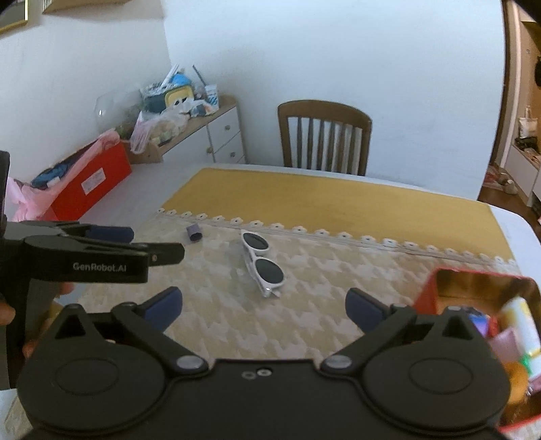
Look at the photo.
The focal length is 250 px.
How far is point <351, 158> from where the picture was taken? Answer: 97 cm
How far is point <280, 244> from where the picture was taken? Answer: 36 cm
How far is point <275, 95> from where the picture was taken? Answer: 102 cm
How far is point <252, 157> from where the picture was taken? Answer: 127 cm
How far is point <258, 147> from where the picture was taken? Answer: 122 cm
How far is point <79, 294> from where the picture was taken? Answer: 32 cm
